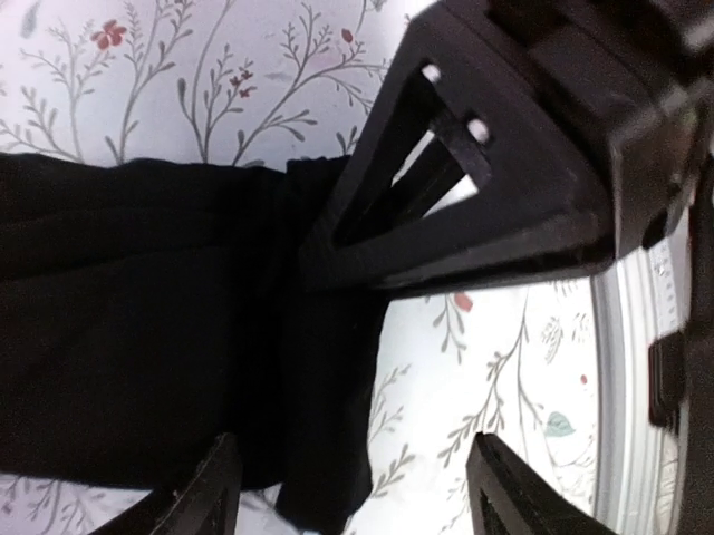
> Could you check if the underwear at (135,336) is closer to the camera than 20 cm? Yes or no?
Yes
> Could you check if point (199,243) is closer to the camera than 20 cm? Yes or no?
Yes
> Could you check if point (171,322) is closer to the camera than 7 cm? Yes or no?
No
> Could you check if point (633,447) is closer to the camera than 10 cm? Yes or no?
No
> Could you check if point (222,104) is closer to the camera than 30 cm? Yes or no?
Yes
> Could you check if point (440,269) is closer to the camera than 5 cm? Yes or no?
No
